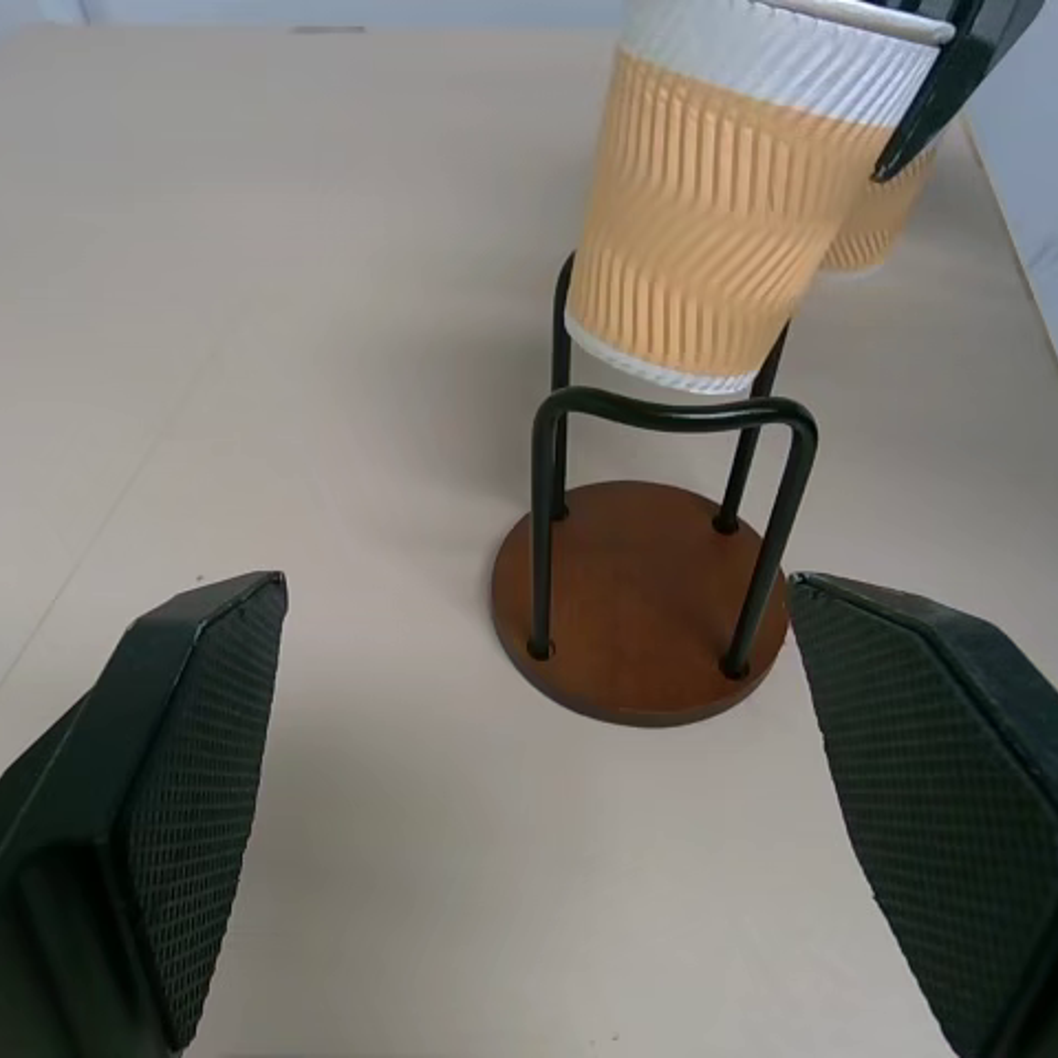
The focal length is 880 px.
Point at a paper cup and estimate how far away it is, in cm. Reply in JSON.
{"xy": [754, 115], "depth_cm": 18.9}
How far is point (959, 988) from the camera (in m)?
0.071
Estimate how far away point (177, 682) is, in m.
0.071
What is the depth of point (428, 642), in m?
0.306
